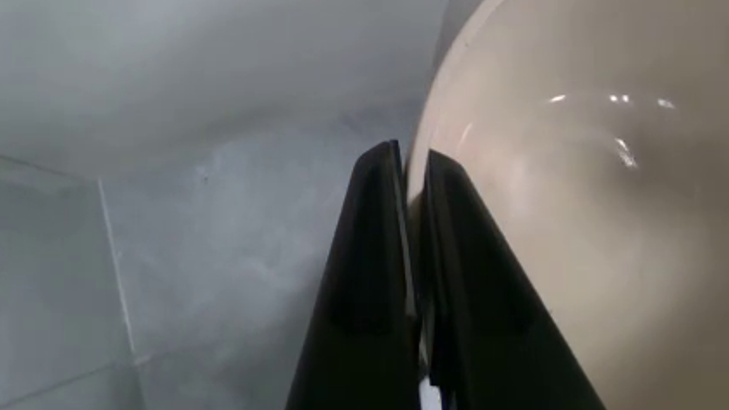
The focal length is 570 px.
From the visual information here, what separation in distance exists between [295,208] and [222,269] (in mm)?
117

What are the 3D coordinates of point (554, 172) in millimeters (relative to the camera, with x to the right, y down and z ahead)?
(56, -10, 165)

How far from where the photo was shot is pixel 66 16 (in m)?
0.286

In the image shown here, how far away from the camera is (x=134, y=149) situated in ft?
1.765

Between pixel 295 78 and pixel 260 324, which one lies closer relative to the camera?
pixel 295 78

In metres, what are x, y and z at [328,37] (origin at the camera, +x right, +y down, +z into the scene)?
(-0.027, -0.124, 0.413)

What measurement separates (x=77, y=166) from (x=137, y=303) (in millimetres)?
228

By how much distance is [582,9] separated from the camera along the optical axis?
13.7 centimetres

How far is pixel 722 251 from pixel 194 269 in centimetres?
62.7

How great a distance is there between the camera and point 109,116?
436 millimetres

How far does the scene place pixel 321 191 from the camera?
711 millimetres

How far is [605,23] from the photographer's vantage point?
14.3 centimetres

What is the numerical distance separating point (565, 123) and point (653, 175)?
0.108ft

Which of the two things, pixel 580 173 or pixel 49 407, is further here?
pixel 49 407

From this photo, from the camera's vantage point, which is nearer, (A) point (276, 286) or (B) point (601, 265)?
(B) point (601, 265)

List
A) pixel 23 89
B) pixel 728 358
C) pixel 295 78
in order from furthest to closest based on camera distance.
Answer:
pixel 295 78 > pixel 23 89 > pixel 728 358

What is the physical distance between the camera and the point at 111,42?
32.6cm

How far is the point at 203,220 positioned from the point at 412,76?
12.71 inches

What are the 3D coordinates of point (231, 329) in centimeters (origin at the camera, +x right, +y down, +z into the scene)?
(-16.5, 15.3, 70.0)

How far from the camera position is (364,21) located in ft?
1.328

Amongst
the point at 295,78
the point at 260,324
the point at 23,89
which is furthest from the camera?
the point at 260,324

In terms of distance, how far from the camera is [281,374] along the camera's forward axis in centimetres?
69.9

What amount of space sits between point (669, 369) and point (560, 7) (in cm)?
10.4
